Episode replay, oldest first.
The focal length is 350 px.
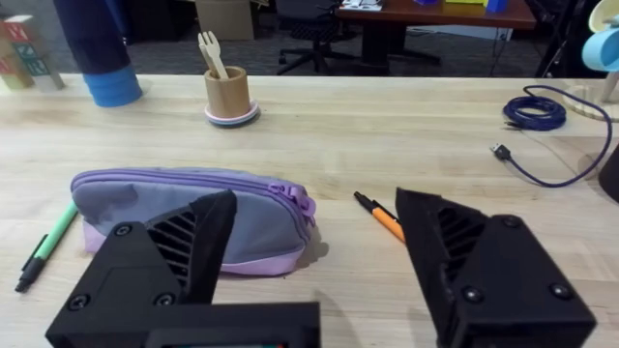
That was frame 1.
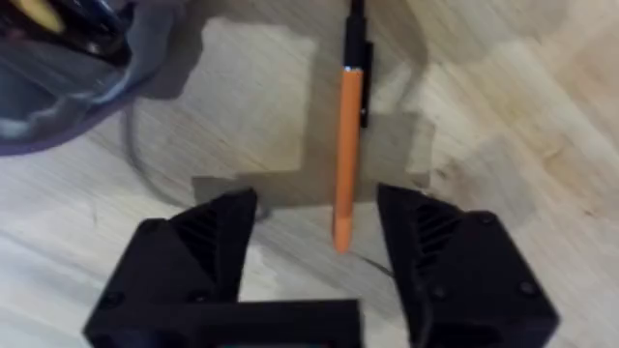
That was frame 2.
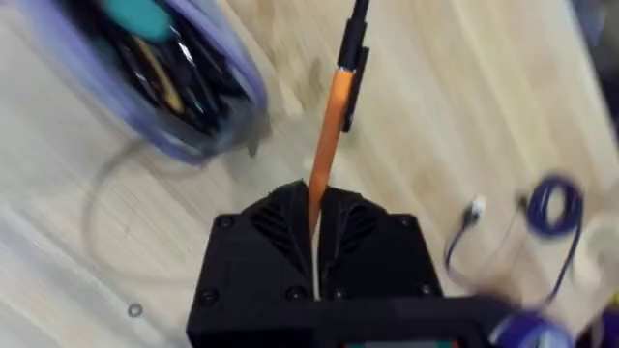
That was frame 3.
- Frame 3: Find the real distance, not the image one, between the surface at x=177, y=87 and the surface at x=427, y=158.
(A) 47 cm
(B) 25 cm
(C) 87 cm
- B
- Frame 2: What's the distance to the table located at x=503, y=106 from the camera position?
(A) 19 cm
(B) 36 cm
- A
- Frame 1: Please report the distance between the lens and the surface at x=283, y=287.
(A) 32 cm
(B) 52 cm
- A
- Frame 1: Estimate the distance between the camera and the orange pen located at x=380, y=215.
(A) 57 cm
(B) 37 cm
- B
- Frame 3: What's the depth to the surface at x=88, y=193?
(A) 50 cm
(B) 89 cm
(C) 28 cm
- C
